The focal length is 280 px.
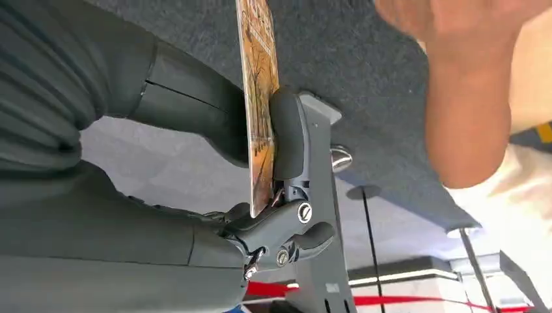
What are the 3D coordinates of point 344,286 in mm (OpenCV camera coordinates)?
(250, 472, 1031)

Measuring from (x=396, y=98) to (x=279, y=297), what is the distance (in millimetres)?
1100

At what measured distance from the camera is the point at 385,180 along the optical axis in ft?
7.468

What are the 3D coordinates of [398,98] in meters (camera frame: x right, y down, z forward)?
(0.631, -0.307, 1.451)

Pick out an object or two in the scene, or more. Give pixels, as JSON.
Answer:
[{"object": "card", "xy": [258, 98]}]

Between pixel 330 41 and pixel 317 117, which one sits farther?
pixel 317 117

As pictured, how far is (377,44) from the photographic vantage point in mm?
1169

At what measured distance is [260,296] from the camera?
1041 millimetres

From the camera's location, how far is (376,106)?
1499mm

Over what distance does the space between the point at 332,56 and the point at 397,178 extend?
140.3 cm

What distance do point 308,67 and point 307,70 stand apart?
0.021m

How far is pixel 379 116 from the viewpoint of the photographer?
5.129 ft

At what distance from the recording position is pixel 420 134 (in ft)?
5.680

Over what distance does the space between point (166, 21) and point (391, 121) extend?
4.099 ft

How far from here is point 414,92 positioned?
1.411m

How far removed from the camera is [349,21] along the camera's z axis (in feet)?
3.543

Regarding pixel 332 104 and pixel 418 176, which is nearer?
pixel 332 104

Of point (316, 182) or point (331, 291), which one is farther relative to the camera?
point (316, 182)
